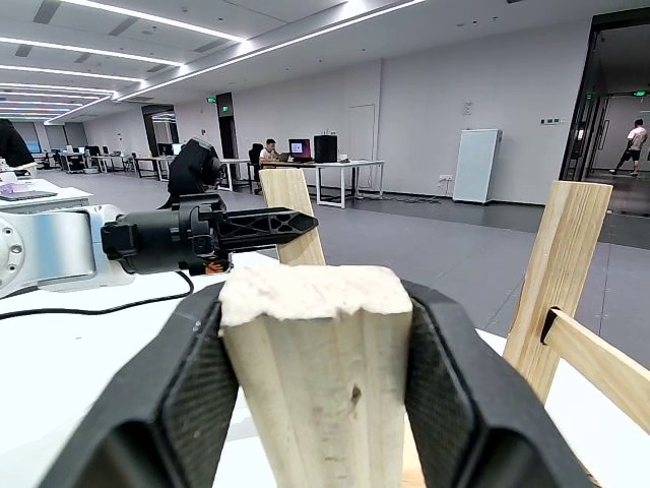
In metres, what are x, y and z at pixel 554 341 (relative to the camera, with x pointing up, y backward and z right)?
(-0.053, -0.209, 0.157)

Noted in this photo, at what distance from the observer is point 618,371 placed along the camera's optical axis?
0.17 m

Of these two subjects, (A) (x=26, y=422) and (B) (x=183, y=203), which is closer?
(B) (x=183, y=203)

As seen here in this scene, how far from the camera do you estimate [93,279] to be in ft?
0.73

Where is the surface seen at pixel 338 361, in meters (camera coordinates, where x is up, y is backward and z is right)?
(-0.023, -0.073, 0.004)

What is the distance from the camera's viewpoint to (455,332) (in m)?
0.06

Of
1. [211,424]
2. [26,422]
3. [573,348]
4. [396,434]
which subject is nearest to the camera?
[211,424]

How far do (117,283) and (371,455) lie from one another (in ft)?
0.75

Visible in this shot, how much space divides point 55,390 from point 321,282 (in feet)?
1.39

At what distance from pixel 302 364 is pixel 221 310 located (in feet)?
0.07

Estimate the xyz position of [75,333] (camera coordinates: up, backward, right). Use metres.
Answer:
(-0.102, -0.444, -0.357)

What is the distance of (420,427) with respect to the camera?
2.79 inches

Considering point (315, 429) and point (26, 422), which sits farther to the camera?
point (26, 422)

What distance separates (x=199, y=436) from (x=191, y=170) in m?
0.22

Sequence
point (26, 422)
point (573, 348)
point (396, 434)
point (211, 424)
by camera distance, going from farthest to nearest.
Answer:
1. point (26, 422)
2. point (573, 348)
3. point (396, 434)
4. point (211, 424)

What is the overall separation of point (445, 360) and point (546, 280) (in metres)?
0.20

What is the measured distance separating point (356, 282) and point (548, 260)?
19.5cm

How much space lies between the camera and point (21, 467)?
26.0 centimetres

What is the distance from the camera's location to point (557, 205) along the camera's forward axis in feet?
0.67

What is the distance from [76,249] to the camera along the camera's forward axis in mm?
216

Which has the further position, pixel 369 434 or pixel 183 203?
pixel 183 203

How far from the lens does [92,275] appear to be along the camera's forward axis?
0.730 feet

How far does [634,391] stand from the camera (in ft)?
0.52
